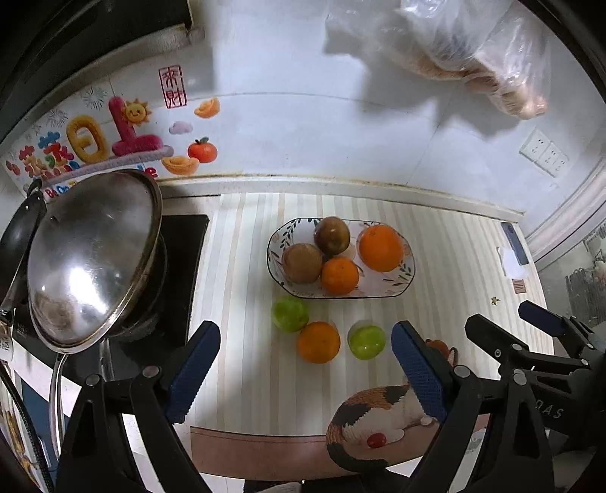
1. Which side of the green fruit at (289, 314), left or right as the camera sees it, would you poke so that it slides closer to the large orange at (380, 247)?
left
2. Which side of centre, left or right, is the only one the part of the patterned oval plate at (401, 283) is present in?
right
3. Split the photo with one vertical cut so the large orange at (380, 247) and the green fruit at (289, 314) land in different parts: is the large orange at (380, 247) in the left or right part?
right
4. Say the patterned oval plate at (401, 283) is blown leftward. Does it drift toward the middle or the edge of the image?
the middle
